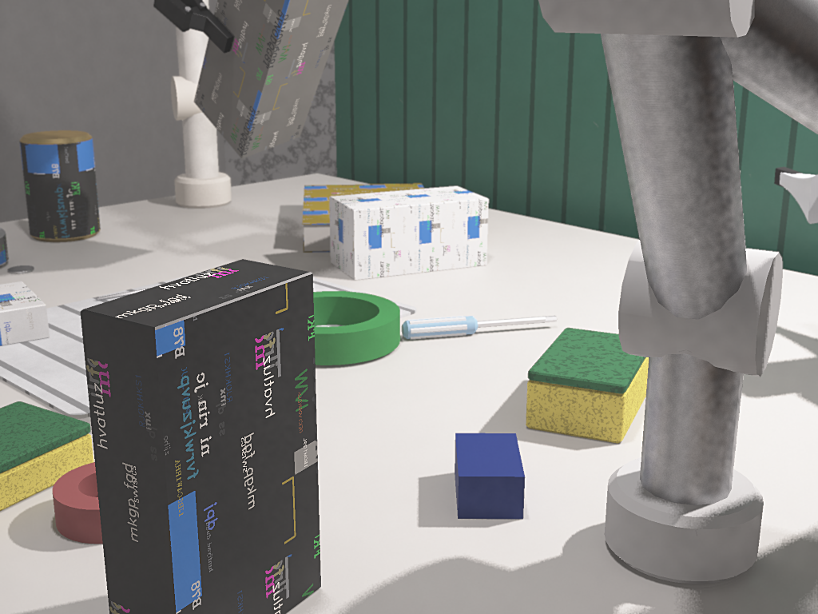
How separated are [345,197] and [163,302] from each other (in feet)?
2.050

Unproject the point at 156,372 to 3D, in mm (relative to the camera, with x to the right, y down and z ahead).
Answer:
(-90, 23, 369)

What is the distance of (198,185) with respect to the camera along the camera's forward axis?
1.262 m

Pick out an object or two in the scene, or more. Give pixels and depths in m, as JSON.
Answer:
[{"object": "can", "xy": [60, 185], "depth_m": 1.088}, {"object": "sponge", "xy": [586, 386], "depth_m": 0.627}]

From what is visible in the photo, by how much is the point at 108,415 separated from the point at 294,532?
0.351 feet

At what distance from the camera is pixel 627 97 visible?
367 millimetres

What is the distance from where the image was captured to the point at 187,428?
15.21 inches

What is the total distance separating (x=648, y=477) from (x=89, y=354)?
0.871ft

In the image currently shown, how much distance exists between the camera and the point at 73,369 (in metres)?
0.741

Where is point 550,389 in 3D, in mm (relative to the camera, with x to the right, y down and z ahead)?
(87, 51, 637)

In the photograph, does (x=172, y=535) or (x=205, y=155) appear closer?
(x=172, y=535)

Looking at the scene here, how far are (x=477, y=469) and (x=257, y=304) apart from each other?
186mm

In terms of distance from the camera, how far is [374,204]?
0.976 m

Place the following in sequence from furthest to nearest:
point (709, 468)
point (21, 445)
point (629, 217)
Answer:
point (629, 217)
point (21, 445)
point (709, 468)

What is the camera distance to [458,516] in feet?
1.778

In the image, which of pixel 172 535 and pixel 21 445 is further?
pixel 21 445

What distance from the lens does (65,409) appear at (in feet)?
2.205

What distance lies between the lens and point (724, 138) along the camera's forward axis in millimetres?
378
